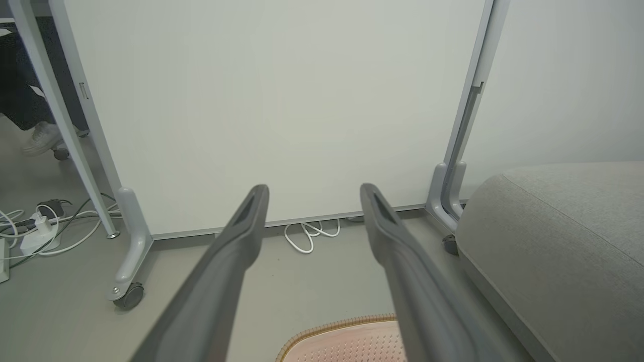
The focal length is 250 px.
What is the distance between the camera and the spot at column 159, row 257 in inches? Answer in a sentence.

Seen from the camera, the spot at column 159, row 257 lies at a depth of 29.3 inches.

Figure out the depth difference between the spot at column 79, row 261 and the closer spot at column 187, row 146
(in inches) Answer in a sentence.

With the spot at column 187, row 146 set to zero depth, the spot at column 79, row 261 sits at 3.7 inches.

From the camera, how far is the spot at column 134, row 62 in inches? Answer in a sentence.

By my estimate, the spot at column 134, row 62 is 20.4 inches from the camera.

How far into the scene is the spot at column 101, row 111, counting from the camera in inches? Answer in a sentence.

Looking through the camera, the spot at column 101, row 111 is about 21.4 inches away.

Find the depth of the spot at column 552, row 262. (in inches) Answer in a sentence.

The spot at column 552, row 262 has a depth from the camera of 16.2 inches.

Where along the depth axis is the spot at column 207, row 41, counting from the camera in inches? Answer in a sentence.

The camera is separated from the spot at column 207, row 41 by 20.9 inches.

